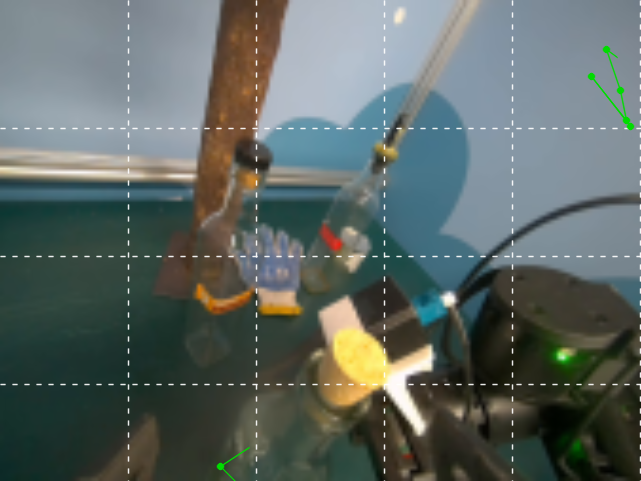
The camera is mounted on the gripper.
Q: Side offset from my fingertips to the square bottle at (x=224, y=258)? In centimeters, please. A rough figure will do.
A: 6 to the left
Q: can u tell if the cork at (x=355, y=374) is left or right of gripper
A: right
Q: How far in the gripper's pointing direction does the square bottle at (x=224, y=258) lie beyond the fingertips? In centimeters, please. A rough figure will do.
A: 15
